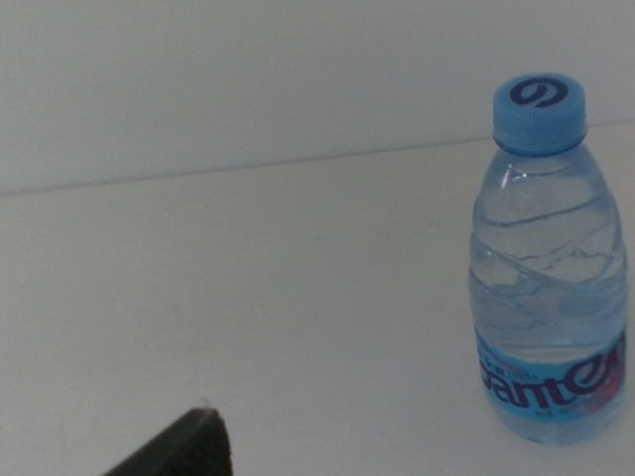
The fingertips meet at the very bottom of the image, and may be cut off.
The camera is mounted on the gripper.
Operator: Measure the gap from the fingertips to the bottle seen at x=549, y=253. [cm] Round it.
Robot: The distance separating the bottle seen at x=549, y=253 from the fingertips is 17 centimeters.
